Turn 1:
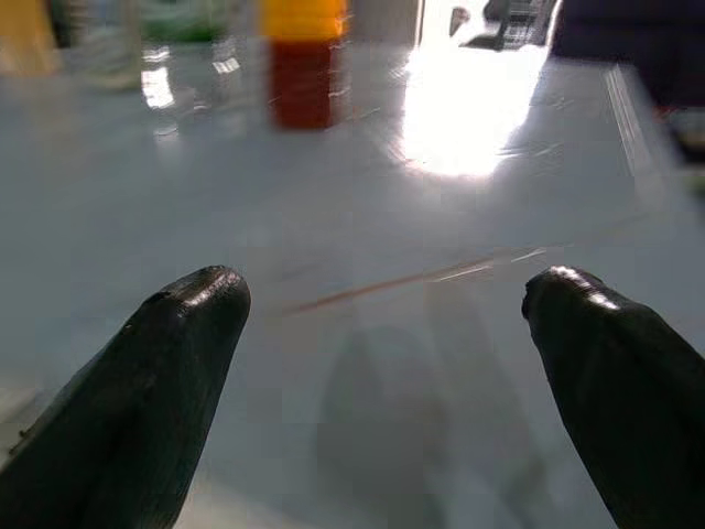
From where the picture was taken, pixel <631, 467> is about 2.7 inches away.
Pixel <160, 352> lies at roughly 2.6 inches from the camera.
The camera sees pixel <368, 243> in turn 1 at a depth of 7.8 inches.
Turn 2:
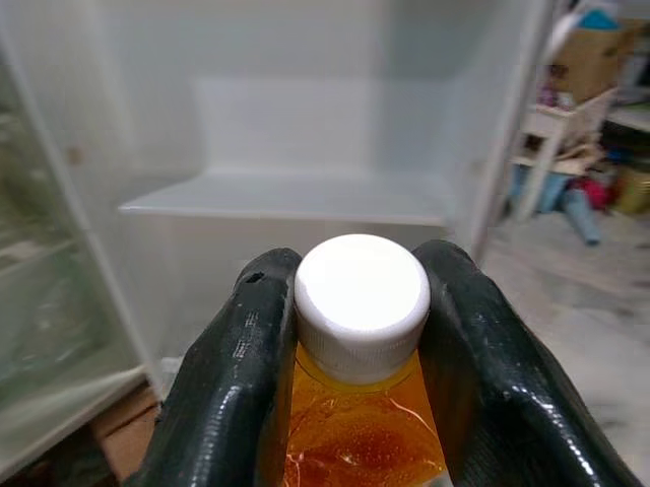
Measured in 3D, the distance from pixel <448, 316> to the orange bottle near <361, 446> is 1.8 inches.
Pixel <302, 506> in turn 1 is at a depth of 4.0 inches.
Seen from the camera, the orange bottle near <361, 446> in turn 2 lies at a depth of 3.8 inches.
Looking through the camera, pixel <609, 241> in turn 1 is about 8.2 inches away.
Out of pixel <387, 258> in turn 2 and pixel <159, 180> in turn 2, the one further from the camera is pixel <159, 180> in turn 2.
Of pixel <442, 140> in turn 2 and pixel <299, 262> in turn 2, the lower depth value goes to pixel <299, 262> in turn 2.
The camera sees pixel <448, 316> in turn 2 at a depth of 2.7 inches.
